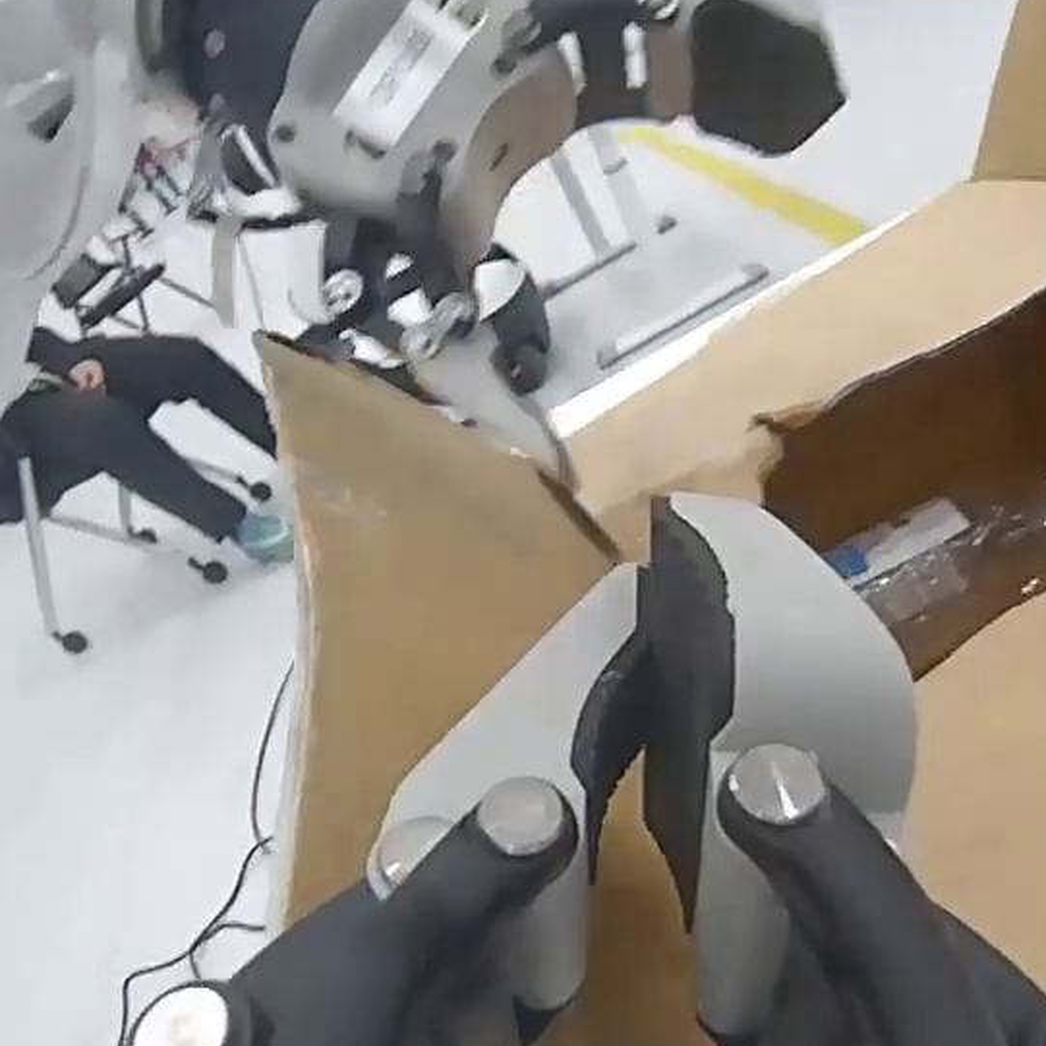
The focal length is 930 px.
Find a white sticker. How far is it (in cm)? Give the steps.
Position in the image: (408, 64)
Edges: (359, 134), (444, 14)
Size in the image = √((444 − 359)² + (134 − 14)²) = 147 px
True size ≈ 3.6 cm
Depth = focal length × true size / size in the image = 930 × 3.6 / 147 = 22.8 cm
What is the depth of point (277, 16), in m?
0.22
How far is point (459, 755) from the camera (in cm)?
9.7
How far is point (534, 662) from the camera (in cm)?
11.0
